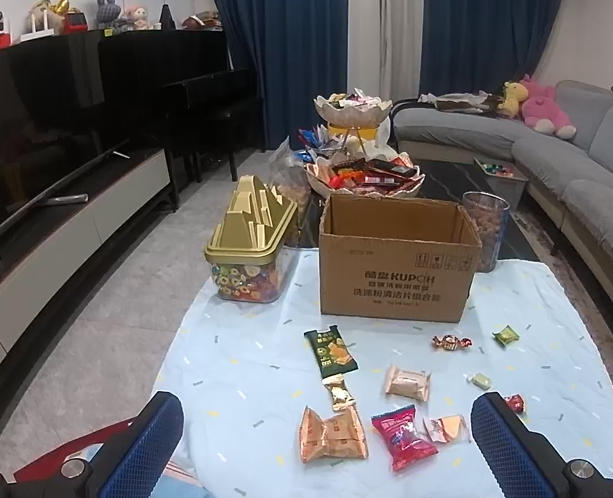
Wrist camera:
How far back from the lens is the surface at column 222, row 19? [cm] 244.8 centimeters.
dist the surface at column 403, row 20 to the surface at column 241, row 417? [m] 2.890 meters.
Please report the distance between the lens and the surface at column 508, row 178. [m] 1.705 meters.
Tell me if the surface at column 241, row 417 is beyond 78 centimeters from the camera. Nope.
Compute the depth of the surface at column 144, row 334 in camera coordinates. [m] 1.122 meters.
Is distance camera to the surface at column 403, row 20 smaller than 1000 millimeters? Nope.
